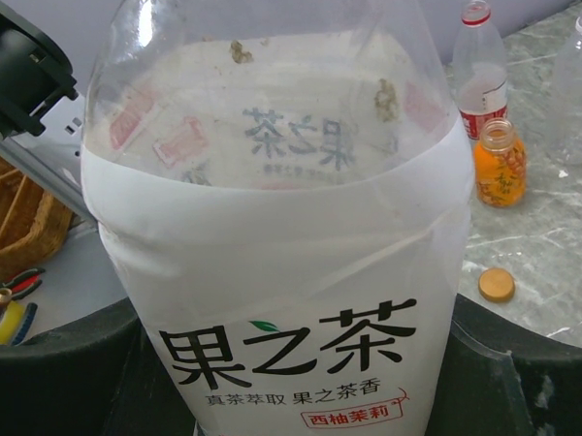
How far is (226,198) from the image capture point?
0.06m

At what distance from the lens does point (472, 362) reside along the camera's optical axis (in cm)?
6.6

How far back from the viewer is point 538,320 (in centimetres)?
44.1

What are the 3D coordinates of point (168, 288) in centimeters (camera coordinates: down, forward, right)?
(1.2, 7.1, -2.0)

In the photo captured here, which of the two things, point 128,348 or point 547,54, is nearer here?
point 128,348

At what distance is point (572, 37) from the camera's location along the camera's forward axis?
1.379 feet

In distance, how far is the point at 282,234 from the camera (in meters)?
0.06

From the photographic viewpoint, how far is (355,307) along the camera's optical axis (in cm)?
7.0

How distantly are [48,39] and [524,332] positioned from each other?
0.45 metres

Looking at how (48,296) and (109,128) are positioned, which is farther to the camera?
(48,296)

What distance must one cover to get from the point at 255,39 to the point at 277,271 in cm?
3.6

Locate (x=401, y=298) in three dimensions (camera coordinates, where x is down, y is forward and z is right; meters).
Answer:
(0.014, 0.070, 0.019)

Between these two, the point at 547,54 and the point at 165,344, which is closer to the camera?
the point at 165,344

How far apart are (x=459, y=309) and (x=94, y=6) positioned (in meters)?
0.69

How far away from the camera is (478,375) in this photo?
6.3 cm

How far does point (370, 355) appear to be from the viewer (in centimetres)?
7.5

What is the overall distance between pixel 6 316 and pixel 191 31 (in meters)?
0.83
